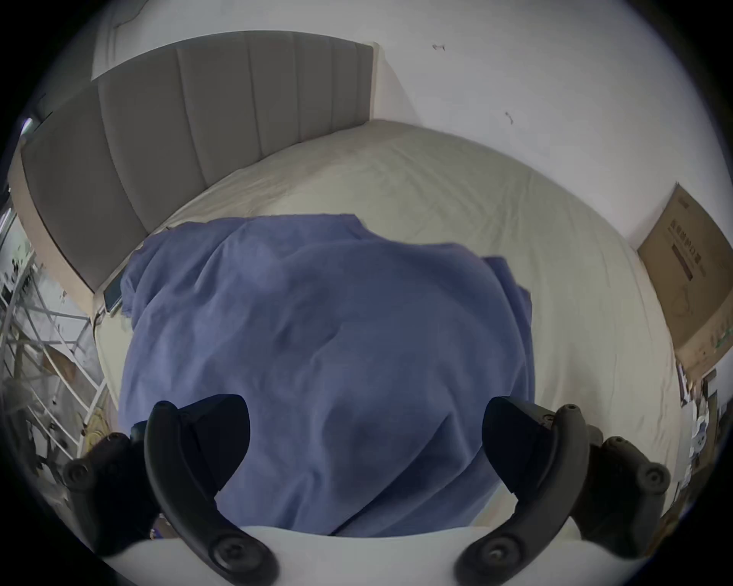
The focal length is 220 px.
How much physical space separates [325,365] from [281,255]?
0.416 ft

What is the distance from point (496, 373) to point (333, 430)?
0.126m

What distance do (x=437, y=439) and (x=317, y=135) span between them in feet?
2.498

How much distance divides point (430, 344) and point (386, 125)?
2.861ft

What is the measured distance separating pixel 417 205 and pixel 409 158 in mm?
219

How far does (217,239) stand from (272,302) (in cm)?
13.9

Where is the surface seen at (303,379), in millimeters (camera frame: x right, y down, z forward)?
(-45, 60, 141)

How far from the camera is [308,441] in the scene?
11.5cm

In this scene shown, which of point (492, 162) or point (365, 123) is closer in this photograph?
point (492, 162)

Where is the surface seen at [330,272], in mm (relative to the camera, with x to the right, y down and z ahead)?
(-35, -20, 200)

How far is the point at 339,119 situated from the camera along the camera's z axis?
1.950 feet

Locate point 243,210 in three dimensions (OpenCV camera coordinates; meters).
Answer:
(-0.190, -0.129, 0.283)

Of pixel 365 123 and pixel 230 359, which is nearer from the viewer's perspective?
pixel 230 359

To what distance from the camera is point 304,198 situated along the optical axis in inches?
11.87

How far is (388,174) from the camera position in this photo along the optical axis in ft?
1.208

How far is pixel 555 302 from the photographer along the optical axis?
21.7 cm

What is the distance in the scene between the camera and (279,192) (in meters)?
0.314

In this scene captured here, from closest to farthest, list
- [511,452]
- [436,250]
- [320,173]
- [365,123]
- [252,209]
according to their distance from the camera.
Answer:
[511,452], [436,250], [252,209], [320,173], [365,123]

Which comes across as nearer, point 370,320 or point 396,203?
point 370,320

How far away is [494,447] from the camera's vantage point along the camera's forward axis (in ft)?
0.204

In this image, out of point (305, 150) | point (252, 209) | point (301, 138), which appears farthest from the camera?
point (301, 138)

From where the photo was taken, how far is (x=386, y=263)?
0.671ft

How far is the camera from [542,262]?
261 millimetres
